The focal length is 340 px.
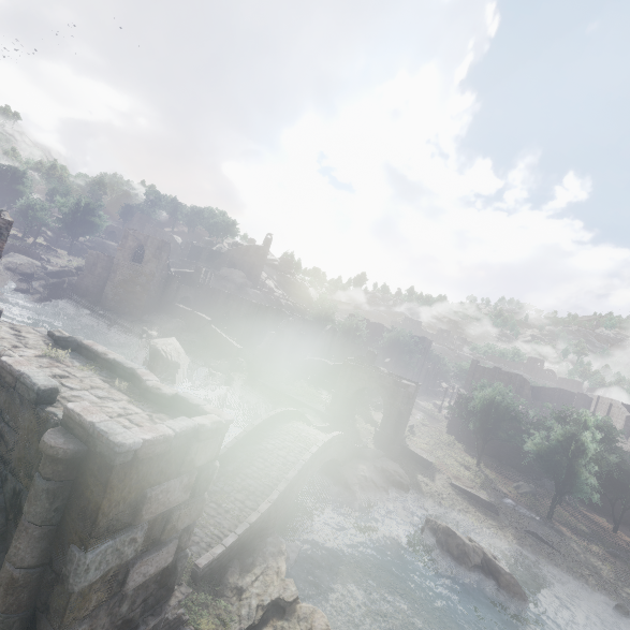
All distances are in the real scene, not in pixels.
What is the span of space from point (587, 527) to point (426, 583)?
22303 mm

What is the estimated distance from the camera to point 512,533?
26064 millimetres

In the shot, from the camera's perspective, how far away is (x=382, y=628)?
14652 millimetres

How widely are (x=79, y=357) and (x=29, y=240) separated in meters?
82.0

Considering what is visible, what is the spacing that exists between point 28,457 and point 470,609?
2271cm

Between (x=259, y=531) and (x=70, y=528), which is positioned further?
(x=259, y=531)

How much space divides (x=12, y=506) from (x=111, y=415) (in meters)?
1.88

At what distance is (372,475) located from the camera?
2549cm

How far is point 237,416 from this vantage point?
31.9 metres

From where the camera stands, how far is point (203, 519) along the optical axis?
14557 mm

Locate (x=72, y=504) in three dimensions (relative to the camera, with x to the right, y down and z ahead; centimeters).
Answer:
(-345, 271, 481)

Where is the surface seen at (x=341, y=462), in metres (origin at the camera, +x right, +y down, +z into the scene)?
(1.84, 10.22, 23.75)

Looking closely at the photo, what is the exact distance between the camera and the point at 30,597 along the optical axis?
15.7 feet

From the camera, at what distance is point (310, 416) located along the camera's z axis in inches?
1261

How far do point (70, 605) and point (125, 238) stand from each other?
1982 inches

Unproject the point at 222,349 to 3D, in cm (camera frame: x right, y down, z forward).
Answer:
(-1177, 447, 4347)

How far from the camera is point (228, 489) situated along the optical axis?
53.7 feet

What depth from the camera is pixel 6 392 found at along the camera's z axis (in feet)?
19.1

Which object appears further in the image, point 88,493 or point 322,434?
point 322,434

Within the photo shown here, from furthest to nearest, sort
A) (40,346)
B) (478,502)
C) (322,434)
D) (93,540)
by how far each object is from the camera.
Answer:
(478,502), (322,434), (40,346), (93,540)

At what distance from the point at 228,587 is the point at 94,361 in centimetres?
967

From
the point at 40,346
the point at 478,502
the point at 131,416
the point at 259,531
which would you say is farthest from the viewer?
the point at 478,502

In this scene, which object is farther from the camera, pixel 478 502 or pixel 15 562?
pixel 478 502
